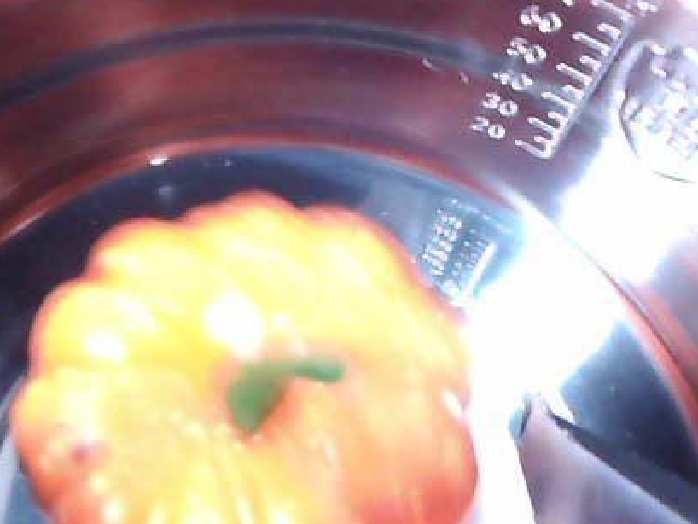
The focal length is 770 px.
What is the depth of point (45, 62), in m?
0.16
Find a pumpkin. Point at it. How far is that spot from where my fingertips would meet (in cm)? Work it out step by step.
Where the fingertips would meet: at (253, 422), depth ~ 13.4 cm
Pumpkin: at (243, 437), depth ~ 11.4 cm
Ahead = object depth - fingertip depth = 11.4 - 13.4 = -2.0 cm
Right of the fingertips ~ -0.2 cm
Down from the fingertips ~ -0.2 cm
Distance = sqrt(ahead**2 + right**2 + down**2) = sqrt((-2.0)**2 + (-0.2)**2 + (-0.2)**2) = 2.0 cm
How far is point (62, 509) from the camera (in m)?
0.11
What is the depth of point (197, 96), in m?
0.18
